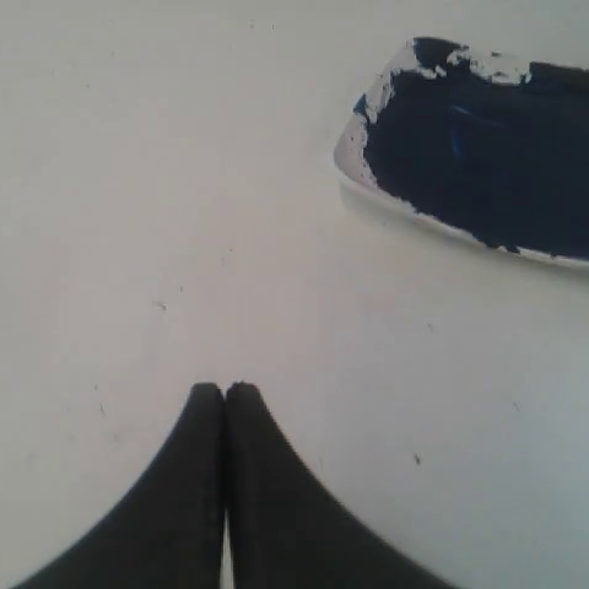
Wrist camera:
**Question:** How far is the dish at pixel <355, 157> from me, looking through this camera? Reply in plain English.
**Answer:** From the viewpoint of this photo, the dish at pixel <355, 157> is 40.0 cm away.

**Question:** Is the dish at pixel <355, 157> within 5 cm of the gripper's line of approach?
**Answer:** No.

